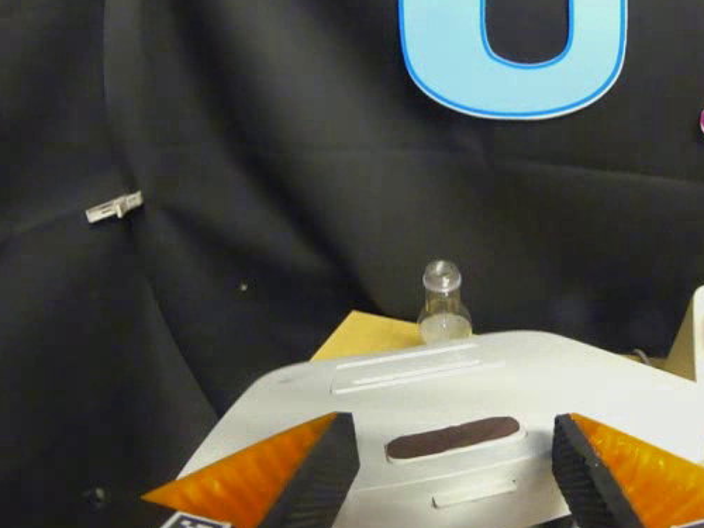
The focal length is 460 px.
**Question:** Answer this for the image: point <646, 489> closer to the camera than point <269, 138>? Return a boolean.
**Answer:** True

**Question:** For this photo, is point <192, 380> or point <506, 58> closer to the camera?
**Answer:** Point <506, 58>

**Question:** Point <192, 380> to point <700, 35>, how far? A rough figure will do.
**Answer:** Roughly 43 inches

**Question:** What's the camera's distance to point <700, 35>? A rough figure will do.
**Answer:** Roughly 13 inches

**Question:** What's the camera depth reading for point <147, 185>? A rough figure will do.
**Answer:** Roughly 29 inches

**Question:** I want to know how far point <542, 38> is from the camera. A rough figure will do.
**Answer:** Roughly 17 inches

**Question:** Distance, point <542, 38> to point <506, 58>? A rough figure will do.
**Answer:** Roughly 2 inches

